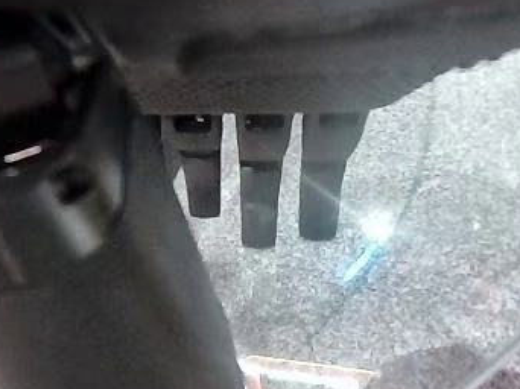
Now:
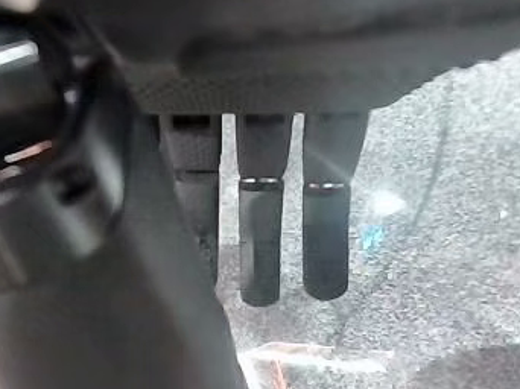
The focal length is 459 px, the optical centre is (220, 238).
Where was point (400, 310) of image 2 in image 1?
[378, 313]
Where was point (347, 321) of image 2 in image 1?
[327, 322]
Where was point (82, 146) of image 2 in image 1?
on the gripper
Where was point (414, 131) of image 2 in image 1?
[398, 145]
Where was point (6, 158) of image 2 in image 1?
on the gripper
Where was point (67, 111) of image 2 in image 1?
on the gripper
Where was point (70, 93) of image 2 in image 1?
on the gripper
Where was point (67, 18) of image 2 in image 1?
on the gripper
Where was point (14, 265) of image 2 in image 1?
on the gripper
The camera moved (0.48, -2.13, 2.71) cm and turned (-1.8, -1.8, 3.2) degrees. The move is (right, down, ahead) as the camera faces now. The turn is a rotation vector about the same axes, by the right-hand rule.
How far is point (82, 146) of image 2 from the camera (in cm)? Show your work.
Match in image 1: it moves with the camera, so can't triangulate
Depth by eye ≈ 5.5 cm
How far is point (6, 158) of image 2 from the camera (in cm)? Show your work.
Match in image 1: it moves with the camera, so can't triangulate
Depth by eye ≈ 5.8 cm
